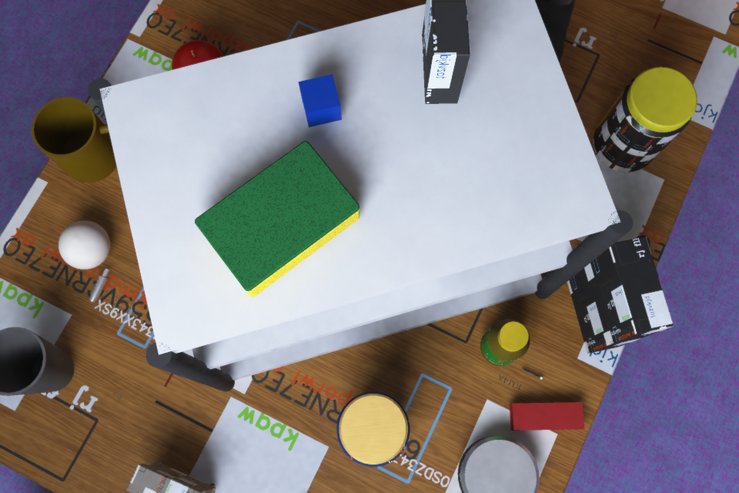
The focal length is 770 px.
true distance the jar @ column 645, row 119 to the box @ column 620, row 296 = 202 millimetres
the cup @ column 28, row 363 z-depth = 869 millimetres
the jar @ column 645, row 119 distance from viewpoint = 813 millimetres
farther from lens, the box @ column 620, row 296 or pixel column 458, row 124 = The box @ column 620, row 296
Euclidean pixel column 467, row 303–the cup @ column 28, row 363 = 505 millimetres
